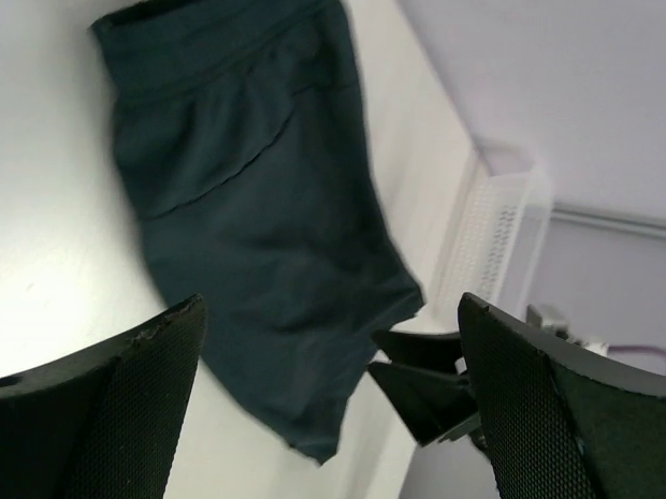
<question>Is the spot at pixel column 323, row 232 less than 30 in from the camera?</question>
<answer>Yes.</answer>
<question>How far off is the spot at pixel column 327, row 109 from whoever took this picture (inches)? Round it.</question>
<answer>15</answer>
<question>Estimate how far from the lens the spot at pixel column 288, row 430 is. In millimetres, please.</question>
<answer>478</answer>
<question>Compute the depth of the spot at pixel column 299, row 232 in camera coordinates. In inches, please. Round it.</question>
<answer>16</answer>
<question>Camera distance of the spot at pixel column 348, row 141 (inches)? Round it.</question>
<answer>16</answer>
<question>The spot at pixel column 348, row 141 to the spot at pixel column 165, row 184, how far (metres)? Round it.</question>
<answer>0.20</answer>
